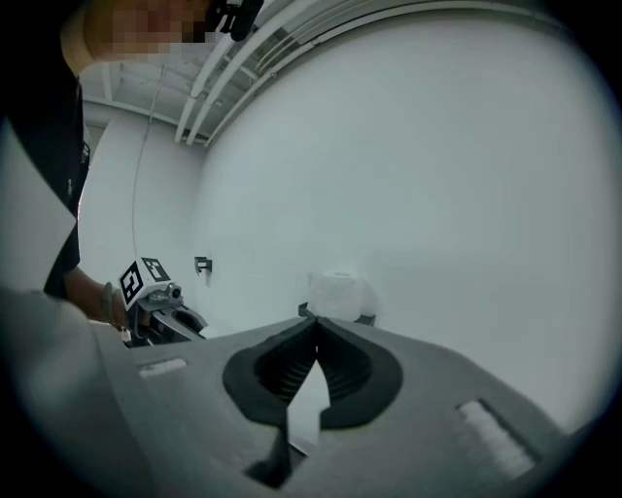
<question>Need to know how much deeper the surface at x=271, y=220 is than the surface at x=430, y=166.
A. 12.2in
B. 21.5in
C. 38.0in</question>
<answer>A.</answer>
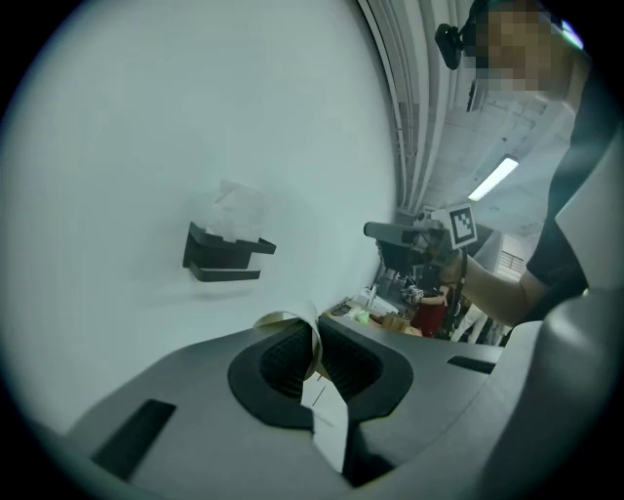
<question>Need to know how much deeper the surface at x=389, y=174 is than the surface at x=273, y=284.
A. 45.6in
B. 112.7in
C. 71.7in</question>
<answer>A.</answer>
